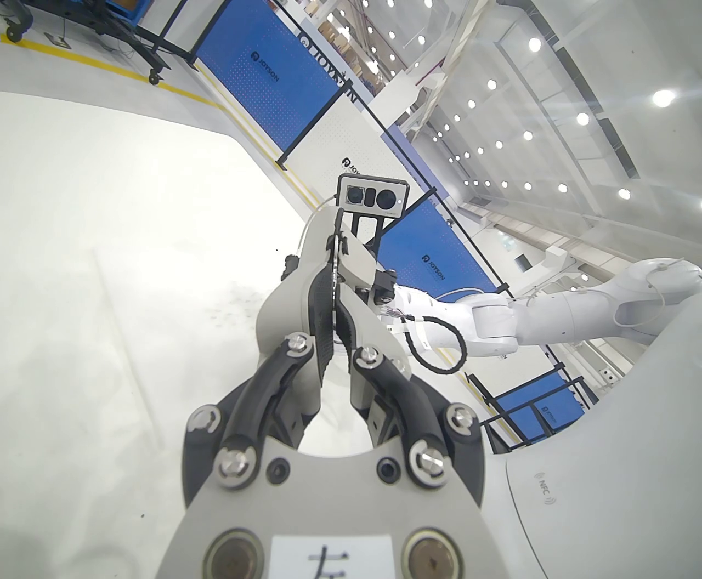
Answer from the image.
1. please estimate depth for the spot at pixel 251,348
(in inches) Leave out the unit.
12.8
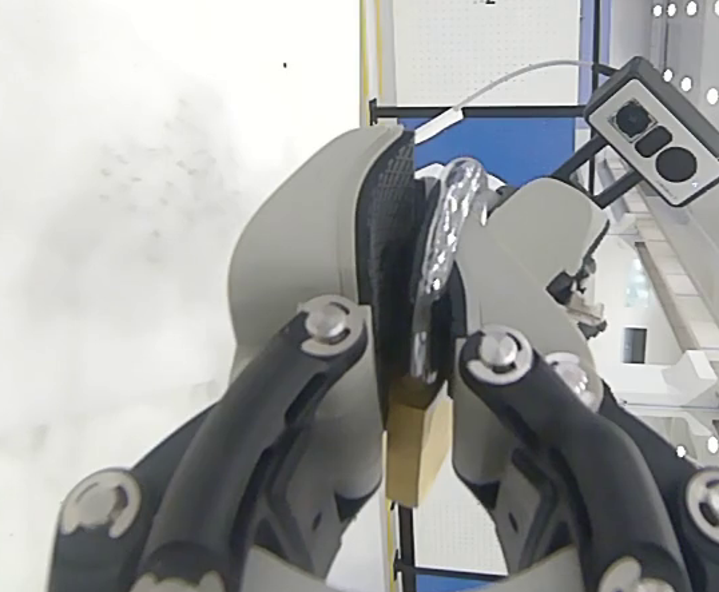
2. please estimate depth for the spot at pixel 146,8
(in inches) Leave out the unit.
12.3
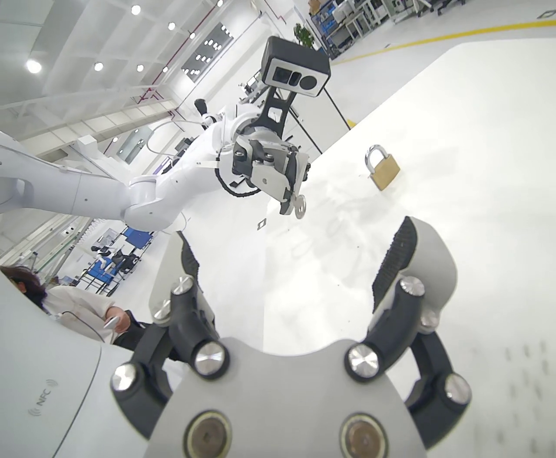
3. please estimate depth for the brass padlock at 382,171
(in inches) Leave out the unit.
12.2
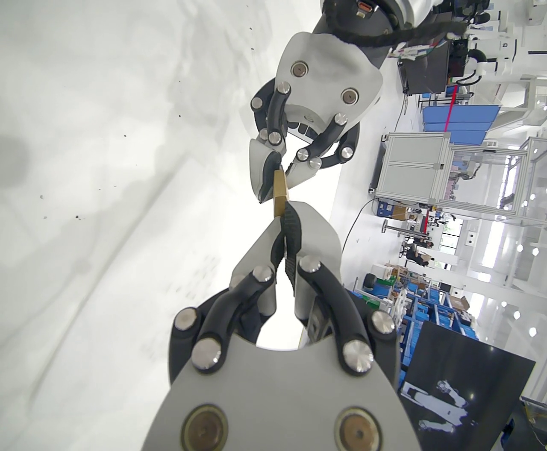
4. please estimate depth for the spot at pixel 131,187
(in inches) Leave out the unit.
7.6
